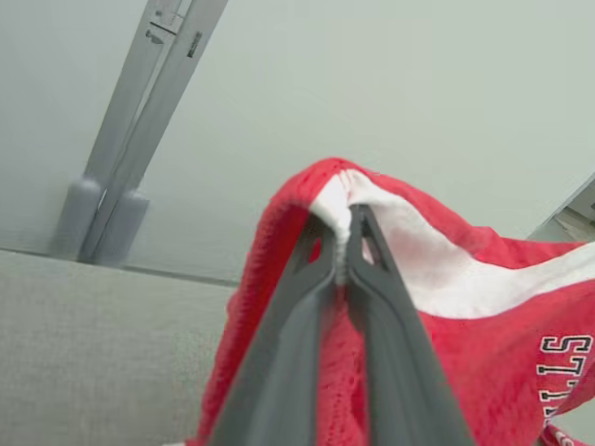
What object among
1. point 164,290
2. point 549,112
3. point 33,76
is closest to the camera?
point 164,290

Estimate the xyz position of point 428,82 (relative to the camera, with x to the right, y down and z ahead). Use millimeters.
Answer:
(215, -231, 625)

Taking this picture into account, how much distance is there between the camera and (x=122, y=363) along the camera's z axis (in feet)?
0.910

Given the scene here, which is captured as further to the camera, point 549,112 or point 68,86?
point 549,112

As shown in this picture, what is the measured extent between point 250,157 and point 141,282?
32.6 centimetres

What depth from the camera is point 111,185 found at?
1.962 ft

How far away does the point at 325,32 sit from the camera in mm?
525

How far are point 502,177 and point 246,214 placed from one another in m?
0.566

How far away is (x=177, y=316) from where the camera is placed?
33.4cm

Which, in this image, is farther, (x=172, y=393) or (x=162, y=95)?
(x=162, y=95)

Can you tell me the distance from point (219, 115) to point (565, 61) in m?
0.629

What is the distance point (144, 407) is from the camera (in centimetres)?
26.2

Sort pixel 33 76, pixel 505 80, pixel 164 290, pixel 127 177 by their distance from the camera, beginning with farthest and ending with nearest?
pixel 505 80, pixel 127 177, pixel 33 76, pixel 164 290

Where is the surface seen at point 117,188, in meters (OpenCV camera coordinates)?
(-0.265, -0.052, 0.605)

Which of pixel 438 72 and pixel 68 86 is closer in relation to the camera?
pixel 68 86

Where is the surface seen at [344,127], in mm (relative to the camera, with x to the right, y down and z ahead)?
(77, -157, 638)

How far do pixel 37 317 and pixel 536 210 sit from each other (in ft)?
3.453

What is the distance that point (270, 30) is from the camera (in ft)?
1.655

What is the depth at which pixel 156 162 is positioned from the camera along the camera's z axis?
0.592m

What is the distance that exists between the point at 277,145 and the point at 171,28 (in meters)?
0.225

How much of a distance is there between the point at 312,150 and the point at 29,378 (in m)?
0.493

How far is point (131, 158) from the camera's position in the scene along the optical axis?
57.6 centimetres

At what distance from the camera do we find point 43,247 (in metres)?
0.632
